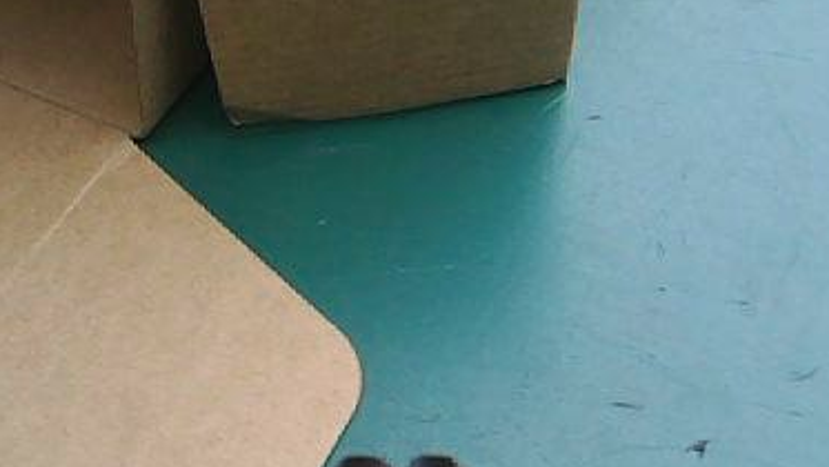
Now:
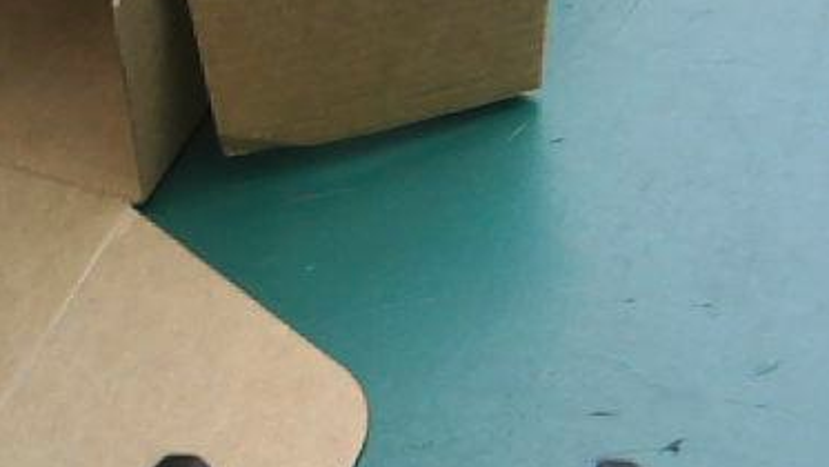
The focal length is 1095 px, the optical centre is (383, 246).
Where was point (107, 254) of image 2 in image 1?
[100, 185]
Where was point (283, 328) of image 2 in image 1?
[285, 280]
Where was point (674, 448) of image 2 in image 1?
[699, 448]
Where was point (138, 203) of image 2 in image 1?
[138, 137]
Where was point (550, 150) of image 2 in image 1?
[585, 126]
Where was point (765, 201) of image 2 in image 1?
[811, 200]
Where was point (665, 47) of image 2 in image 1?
[716, 34]
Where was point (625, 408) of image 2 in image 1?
[647, 400]
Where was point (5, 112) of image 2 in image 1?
[9, 27]
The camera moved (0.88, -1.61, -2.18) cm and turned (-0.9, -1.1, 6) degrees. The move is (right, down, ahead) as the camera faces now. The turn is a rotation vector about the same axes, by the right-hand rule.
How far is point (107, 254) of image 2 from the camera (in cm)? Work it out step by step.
In image 1: (100, 185)
Lens distortion: small
Without the rotation = (100, 185) rotated by (0.9, 1.1, -6) degrees = (116, 197)
Shift in y = 197 - 254 = -57 px
Pixels from centre = 197 - 246 = -49 px
Depth = (focal length · move down - pixels from centre · move ahead) / shift = (1095 · (-1.61) - (-49) · (-2.18)) / (-57) = (-1762.95 - 106.82) / (-57) = -1869.77 / (-57) = 32.8 cm
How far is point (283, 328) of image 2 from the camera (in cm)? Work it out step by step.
In image 1: (285, 280)
Lens distortion: small
Without the rotation = (285, 280) rotated by (0.9, 1.1, -6) degrees = (309, 272)
Shift in y = 272 - 328 = -56 px
Pixels from centre = 272 - 246 = 26 px
Depth = (focal length · move down - pixels from centre · move ahead) / shift = (1095 · (-1.61) - 26 · (-2.18)) / (-56) = (-1762.95 - (-56.68)) / (-56) = -1706.27 / (-56) = 30.5 cm
